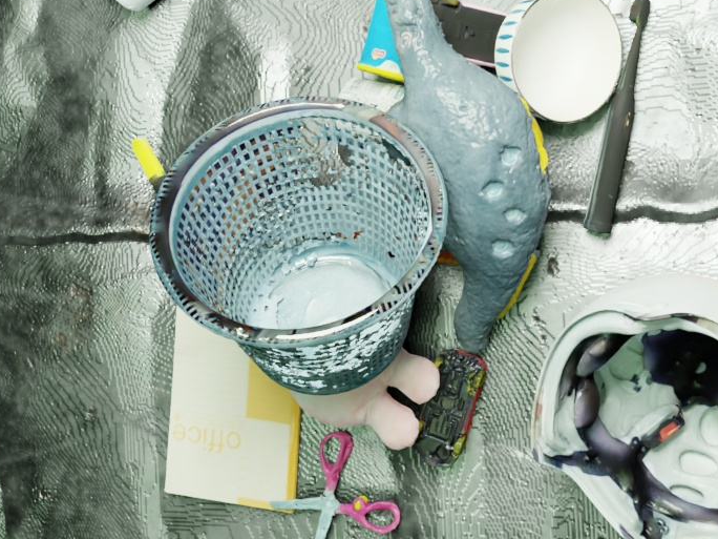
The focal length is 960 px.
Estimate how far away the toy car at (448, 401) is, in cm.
89.1
